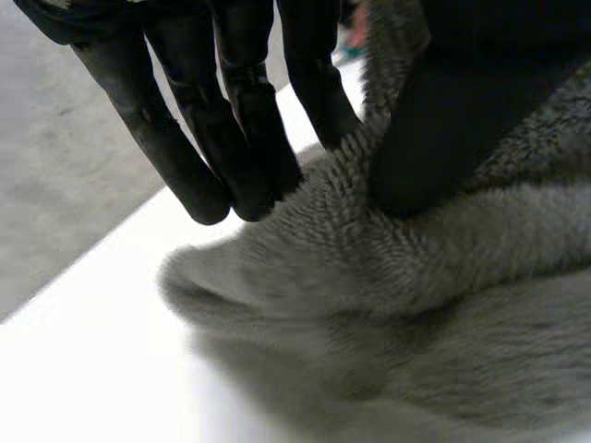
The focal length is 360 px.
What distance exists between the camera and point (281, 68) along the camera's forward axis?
769mm

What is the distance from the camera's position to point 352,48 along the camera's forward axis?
1.871 ft

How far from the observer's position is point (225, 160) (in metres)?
0.13

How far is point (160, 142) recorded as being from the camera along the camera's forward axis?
0.12m

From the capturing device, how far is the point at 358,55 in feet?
1.87

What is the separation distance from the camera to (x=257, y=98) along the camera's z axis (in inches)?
5.20

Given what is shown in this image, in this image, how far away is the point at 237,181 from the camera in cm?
13.0
